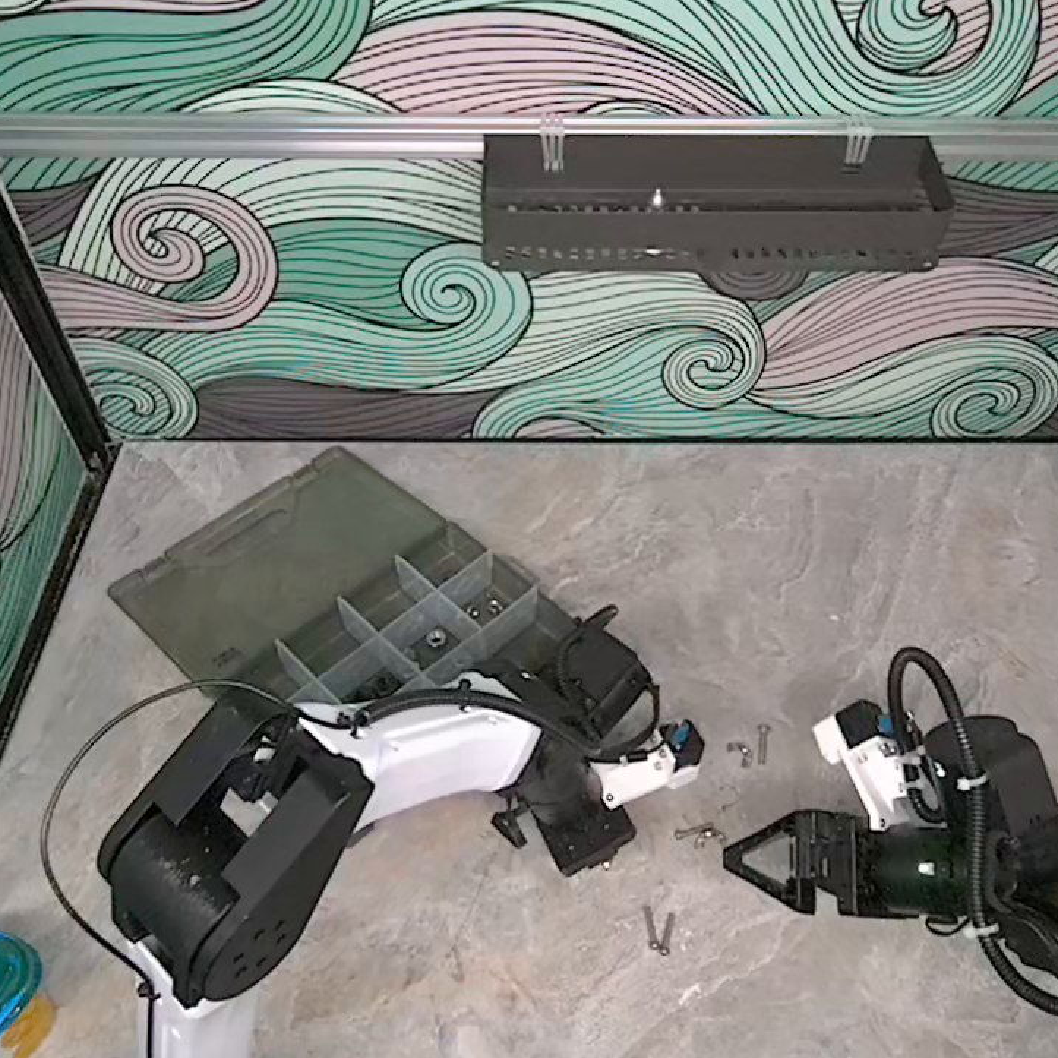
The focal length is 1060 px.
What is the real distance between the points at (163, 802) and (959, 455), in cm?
99.9
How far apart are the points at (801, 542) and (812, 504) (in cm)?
6.4
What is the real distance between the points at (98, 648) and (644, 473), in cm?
60.6
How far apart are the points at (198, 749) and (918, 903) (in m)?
0.465
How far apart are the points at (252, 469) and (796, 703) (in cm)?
65.8
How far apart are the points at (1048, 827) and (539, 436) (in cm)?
75.4
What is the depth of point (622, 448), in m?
1.231
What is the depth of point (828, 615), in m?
1.086
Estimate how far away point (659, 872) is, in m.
0.910
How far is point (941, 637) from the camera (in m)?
1.069
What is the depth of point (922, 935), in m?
0.871
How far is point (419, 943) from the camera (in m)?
0.871
